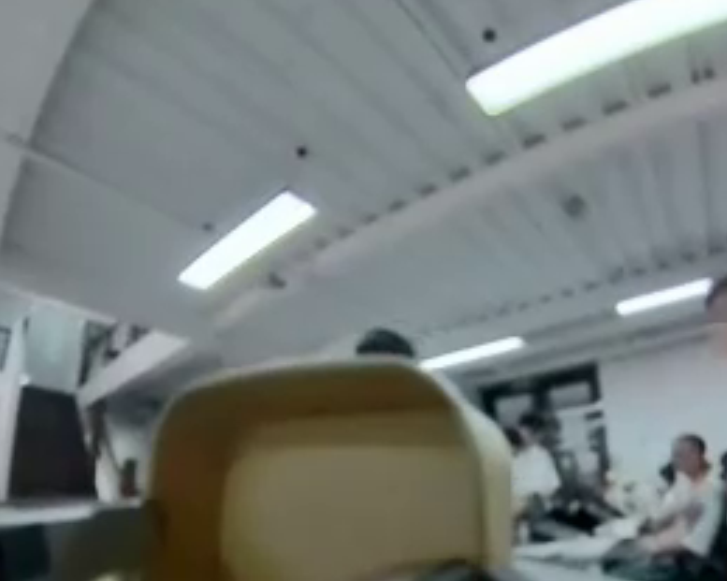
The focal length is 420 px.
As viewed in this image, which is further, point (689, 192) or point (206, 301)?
point (206, 301)

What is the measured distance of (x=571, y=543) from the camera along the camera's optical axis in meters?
1.744

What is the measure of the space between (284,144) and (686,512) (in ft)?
9.696

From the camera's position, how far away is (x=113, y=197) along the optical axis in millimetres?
2729

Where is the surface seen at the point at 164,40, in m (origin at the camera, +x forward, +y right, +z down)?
(1.801, -0.929, -1.113)

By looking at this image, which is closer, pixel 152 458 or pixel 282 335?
pixel 152 458

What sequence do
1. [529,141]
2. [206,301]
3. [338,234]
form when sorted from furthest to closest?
[206,301], [338,234], [529,141]

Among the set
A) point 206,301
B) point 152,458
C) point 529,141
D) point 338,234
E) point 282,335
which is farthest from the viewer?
point 282,335

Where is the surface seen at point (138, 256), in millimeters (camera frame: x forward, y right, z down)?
(3371, -1792, -292)

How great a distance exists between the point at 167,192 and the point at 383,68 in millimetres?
1594

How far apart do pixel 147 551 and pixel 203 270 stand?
2736 millimetres

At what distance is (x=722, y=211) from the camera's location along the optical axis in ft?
7.984

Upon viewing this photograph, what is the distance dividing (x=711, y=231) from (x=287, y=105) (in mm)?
3216

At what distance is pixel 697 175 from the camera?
218.1cm

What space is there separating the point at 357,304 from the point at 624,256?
2489 millimetres

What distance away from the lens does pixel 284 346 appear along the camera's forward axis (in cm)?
517.8

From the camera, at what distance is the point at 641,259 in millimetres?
3145

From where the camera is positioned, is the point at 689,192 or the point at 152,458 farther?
the point at 689,192

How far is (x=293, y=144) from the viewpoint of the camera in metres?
2.365

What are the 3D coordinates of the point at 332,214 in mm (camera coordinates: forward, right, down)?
(2908, -213, -509)

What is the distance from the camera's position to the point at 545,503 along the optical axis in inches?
88.15

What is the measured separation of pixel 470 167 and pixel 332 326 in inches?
103.26

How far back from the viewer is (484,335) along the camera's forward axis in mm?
4307
